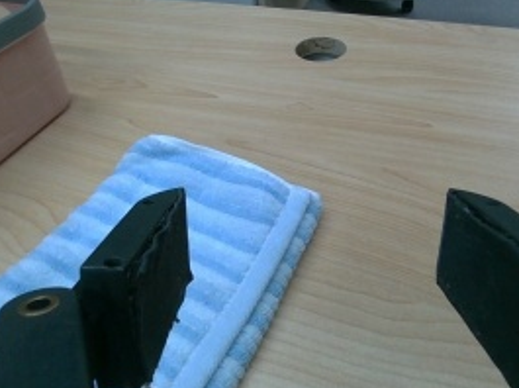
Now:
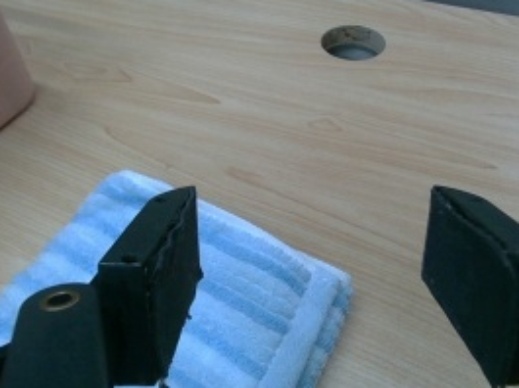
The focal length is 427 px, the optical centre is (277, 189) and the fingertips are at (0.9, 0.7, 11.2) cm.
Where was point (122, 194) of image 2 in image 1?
[150, 150]
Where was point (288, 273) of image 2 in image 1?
[273, 189]
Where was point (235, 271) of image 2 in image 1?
[236, 191]
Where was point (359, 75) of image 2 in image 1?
[325, 71]
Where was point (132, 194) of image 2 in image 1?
[157, 149]
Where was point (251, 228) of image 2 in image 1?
[246, 163]
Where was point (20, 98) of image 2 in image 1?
[61, 102]
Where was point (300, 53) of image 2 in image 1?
[279, 59]
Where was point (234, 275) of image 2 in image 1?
[234, 194]
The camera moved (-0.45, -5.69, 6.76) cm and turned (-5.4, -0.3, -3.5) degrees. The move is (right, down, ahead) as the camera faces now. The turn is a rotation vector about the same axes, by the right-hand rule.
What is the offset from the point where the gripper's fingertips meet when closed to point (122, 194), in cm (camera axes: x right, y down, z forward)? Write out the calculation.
Match in image 1: (150, 150)
Lens distortion: small
With the camera's turn undone = (150, 150) rotated by (5.4, 0.3, 3.5) degrees = (155, 101)
Parallax in y = 101 − 194 = -93 px
Pixels from centre = 101 − 189 = -88 px
Depth = (focal length × move down − pixels from centre × move ahead) ÷ parallax = (427 × (-5.69) − (-88) × 6.76) ÷ (-93) = (-2429.63 − (-594.88)) ÷ (-93) = -1834.75 ÷ (-93) = 19.7 cm
Right of the camera = (x − centre x) × depth ÷ focal length = (122 − 277) × 19.7 ÷ 427 = -7.2 cm
Down from the camera = (y − centre y) × depth ÷ focal length = (194 − 189) × 19.7 ÷ 427 = 0.2 cm
From the fingertips = (right, down, depth) − fingertips = (-7.2, 0.2, 19.7) − (0.9, 0.7, 11.2) = (-8.1, -0.5, 8.5) cm
Between the fingers? no
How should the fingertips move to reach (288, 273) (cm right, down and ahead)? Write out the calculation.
Match in image 1: (273, 189)
Lens distortion: small
With the camera's turn undone = (273, 189) rotated by (5.4, 0.3, 3.5) degrees = (276, 148)
Parallax in y = 148 − 273 = -125 px
Pixels from centre = 148 − 189 = -41 px
Depth = (focal length × move down − pixels from centre × move ahead) ÷ parallax = (427 × (-5.69) − (-41) × 6.76) ÷ (-125) = (-2429.63 − (-277.16)) ÷ (-125) = -2152.47 ÷ (-125) = 17.2 cm
Right of the camera = (x − centre x) × depth ÷ focal length = (288 − 277) × 17.2 ÷ 427 = 0.4 cm
Down from the camera = (y − centre y) × depth ÷ focal length = (273 − 189) × 17.2 ÷ 427 = 3.4 cm
From the fingertips = (right, down, depth) − fingertips = (0.4, 3.4, 17.2) − (0.9, 0.7, 11.2) = (-0.5, 2.7, 6.0) cm
Between the fingers? no
